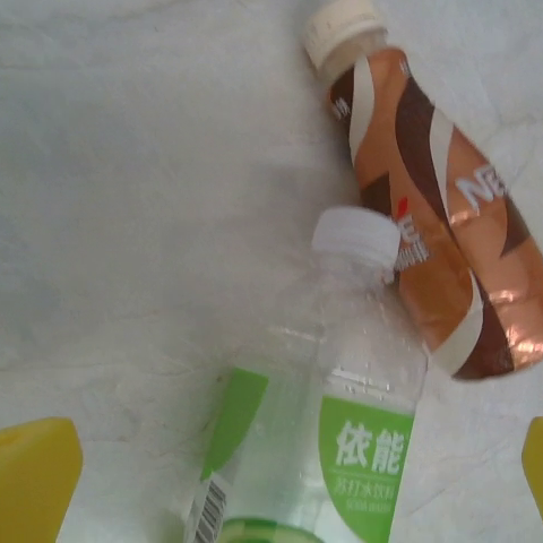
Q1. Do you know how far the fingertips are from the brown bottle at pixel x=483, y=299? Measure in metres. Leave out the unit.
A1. 0.102

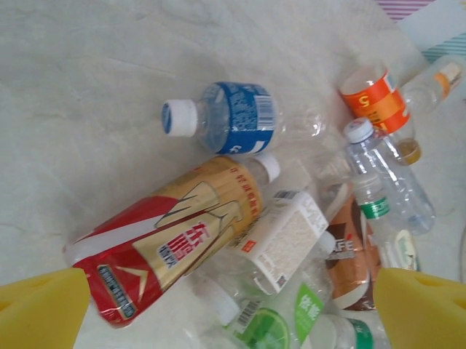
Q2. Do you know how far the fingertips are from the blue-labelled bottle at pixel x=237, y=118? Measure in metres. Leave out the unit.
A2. 0.157

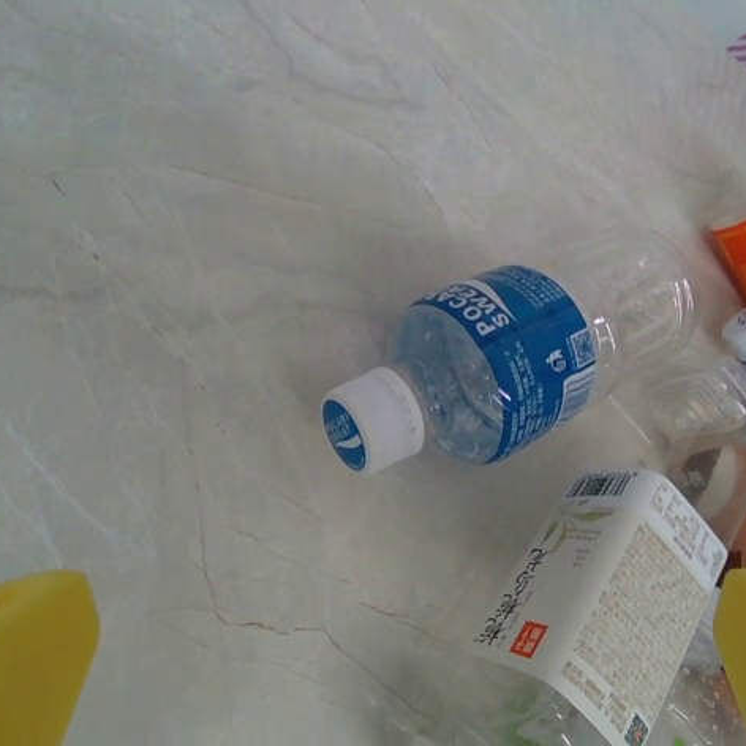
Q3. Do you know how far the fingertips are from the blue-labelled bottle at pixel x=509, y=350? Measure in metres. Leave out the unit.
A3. 0.115

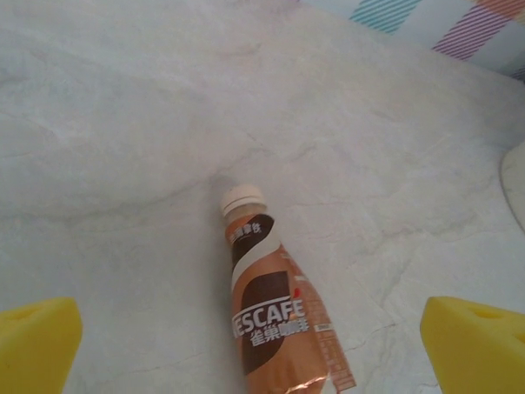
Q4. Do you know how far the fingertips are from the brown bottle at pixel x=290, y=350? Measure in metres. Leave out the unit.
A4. 0.105

